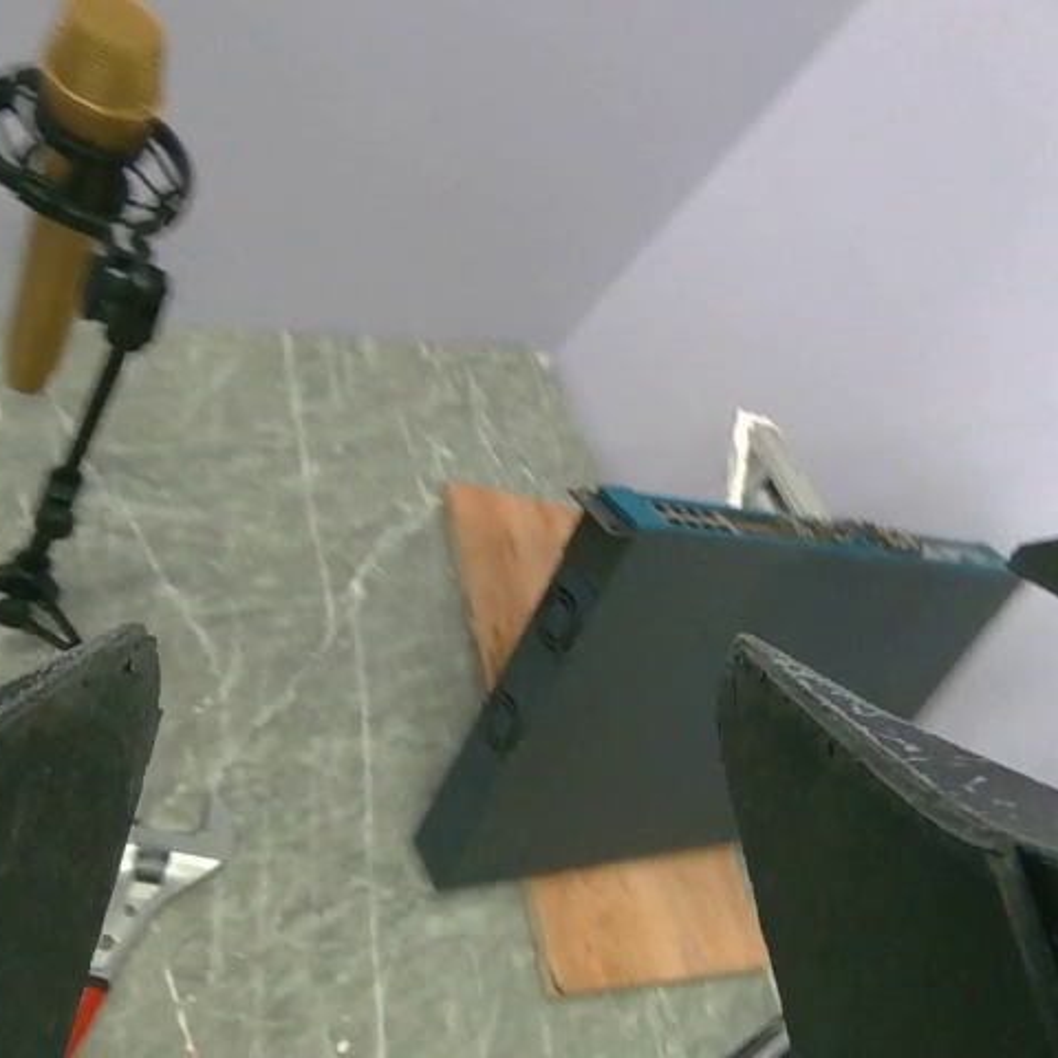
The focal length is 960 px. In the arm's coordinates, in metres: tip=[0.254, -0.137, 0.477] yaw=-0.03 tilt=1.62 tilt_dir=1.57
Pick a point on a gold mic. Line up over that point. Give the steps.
Gold mic: pixel (73, 179)
Where the gripper would land: below the image
Gap right in the image ~ -0.103 m
Gap up in the image ~ 0.294 m
Image right, in the arm's axes = (cos(yaw), sin(yaw)) = (cos(-0.03), sin(-0.03)) = (1.000, -0.030)
Image up, in the arm's axes = (-sin(yaw), cos(yaw)) = (0.030, 1.000)
Move = gap right * image right + gap up * image up = -0.103 * (1.000, -0.030) + 0.294 * (0.030, 1.000) = (-0.094, 0.297) m
Target = tip + move = (0.254, -0.137) + (-0.094, 0.297) = (0.160, 0.160) m
Distance to move = sqrt((-0.094)**2 + 0.297**2) = 0.312 m
Lined up before moving (within 0.02 m)? 0.312 >= 0.02, so no
